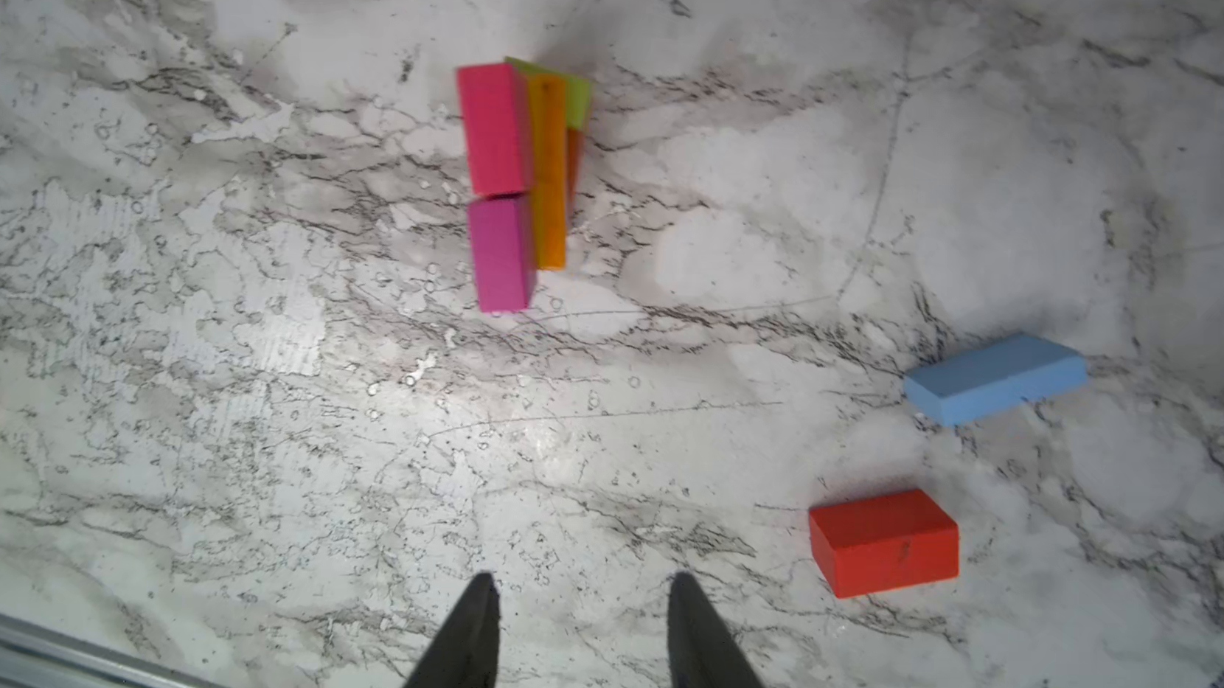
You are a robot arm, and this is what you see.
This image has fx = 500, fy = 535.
Q1. If you rotated this photo by 180 degrees, would the purple block at <501, 223> be the lower of the two, compared with the light blue block at <972, 386>?
(1) yes
(2) no
A1. 1

Q2. If the wrist camera rolled 180 degrees about its lens axis, on which side of the light blue block at <972, 386> would the purple block at <501, 223> appear, left or right?
(1) right
(2) left
A2. 1

Q3. From the camera's viewpoint, would 'go right of the purple block at <501, 223>' be a good hint for finding the light blue block at <972, 386>?
(1) yes
(2) no
A3. 1

